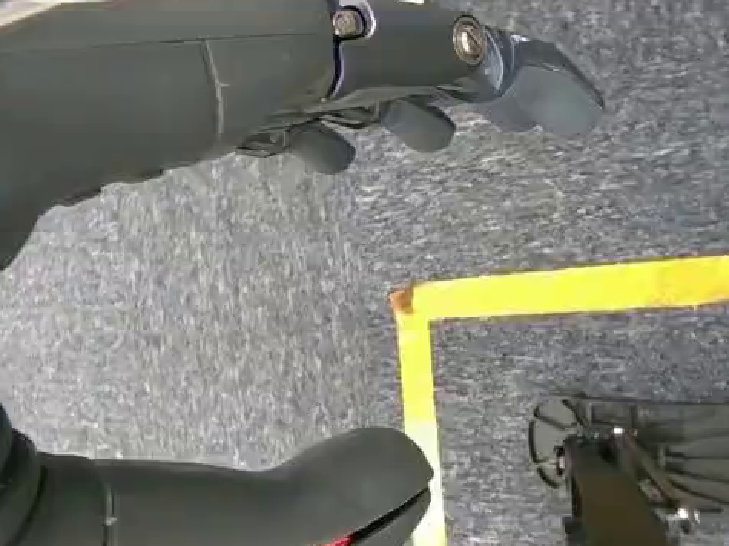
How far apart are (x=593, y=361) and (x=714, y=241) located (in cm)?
19.5

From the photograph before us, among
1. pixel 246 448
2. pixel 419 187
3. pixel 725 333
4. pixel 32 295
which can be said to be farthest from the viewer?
pixel 32 295

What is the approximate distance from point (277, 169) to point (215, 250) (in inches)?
7.75

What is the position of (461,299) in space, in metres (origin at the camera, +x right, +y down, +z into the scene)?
(0.130, 0.036, 0.885)

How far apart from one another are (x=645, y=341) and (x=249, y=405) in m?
0.664

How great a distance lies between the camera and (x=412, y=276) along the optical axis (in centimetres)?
93.1

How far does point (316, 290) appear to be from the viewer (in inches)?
40.84

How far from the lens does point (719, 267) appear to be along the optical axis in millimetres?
689

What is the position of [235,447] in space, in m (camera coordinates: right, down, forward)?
(-0.218, 0.299, 1.157)

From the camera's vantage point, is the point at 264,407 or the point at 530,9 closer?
the point at 530,9

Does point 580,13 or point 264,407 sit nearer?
point 580,13

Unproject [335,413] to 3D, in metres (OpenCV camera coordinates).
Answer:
(-0.042, 0.215, 1.023)

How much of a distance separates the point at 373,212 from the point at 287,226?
0.168 metres

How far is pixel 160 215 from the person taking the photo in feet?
4.132

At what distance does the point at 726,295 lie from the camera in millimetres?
684

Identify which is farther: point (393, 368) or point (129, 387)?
point (129, 387)

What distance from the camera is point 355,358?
997 millimetres

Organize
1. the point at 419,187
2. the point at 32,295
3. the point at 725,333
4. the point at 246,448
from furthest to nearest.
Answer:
the point at 32,295
the point at 246,448
the point at 419,187
the point at 725,333

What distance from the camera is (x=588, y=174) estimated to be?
77.1cm

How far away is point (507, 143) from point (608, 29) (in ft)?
0.574

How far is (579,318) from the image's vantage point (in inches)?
30.93

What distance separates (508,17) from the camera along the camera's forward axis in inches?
32.89

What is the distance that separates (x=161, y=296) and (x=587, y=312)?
80.2 centimetres
